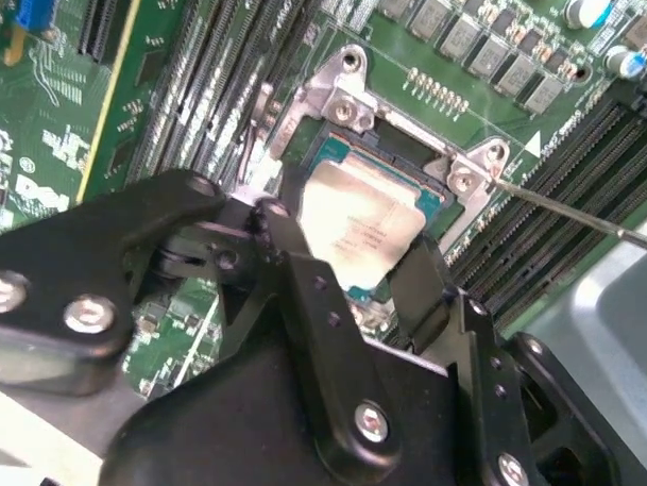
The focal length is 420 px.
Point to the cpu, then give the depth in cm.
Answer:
(361, 228), 14.6 cm

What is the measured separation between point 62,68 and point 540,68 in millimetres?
148

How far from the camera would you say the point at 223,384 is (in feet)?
0.208

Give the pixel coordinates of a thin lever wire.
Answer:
[563, 206]

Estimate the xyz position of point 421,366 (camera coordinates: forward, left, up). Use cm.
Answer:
(8.9, -2.1, -2.6)

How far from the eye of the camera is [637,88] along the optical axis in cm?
11.8

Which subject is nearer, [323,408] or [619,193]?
[323,408]

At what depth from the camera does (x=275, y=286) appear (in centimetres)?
9.0

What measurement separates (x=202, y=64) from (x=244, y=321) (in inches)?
3.23

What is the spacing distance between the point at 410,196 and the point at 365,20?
56 mm

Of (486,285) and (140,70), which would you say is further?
(486,285)

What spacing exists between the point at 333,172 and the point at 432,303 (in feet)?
0.170

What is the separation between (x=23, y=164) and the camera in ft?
0.497

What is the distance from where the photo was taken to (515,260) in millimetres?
160

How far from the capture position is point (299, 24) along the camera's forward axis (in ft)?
0.403

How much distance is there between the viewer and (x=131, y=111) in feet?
0.395

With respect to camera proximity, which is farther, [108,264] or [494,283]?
[494,283]

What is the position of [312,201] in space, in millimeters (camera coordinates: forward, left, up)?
(142, 4, 14)

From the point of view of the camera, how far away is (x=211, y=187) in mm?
107
